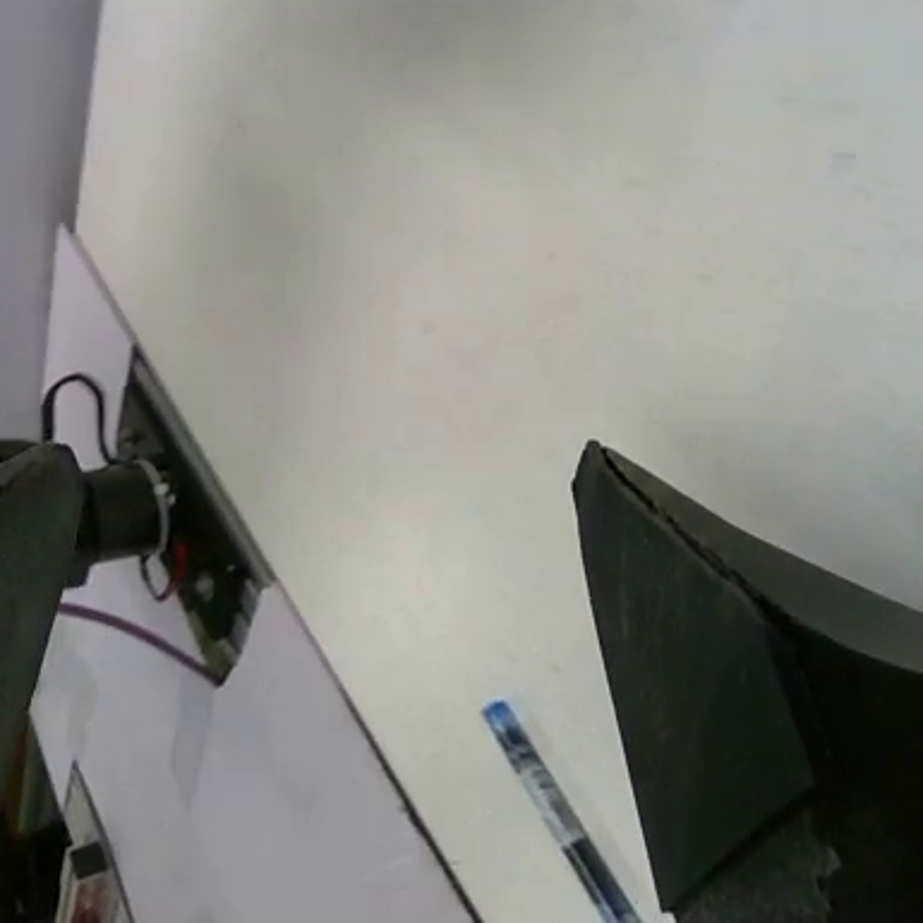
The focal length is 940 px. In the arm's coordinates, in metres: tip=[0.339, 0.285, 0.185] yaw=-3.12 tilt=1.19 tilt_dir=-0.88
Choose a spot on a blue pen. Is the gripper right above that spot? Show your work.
Blue pen: pixel (583, 849)
Spot straight below the gripper: (888, 403)
Gap right in the image ≈ -0.103 m
Gap up in the image ≈ -0.175 m
Image right, in the arm's axes = (cos(yaw), sin(yaw)) = (cos(-3.12), sin(-3.12)) = (-1.000, -0.022)
Image up, in the arm's axes = (-sin(yaw), cos(yaw)) = (0.022, -1.000)
Move = gap right * image right + gap up * image up = -0.103 * (-1.000, -0.022) + (-0.175) * (0.022, -1.000) = (0.099, 0.177) m
Target = tip + move = (0.339, 0.285) + (0.099, 0.177) = (0.438, 0.462) m
Length of the move = sqrt(0.099^2 + 0.177^2) = 0.203 m
Lined up (within 0.02 m)? 0.203 >= 0.02, so no
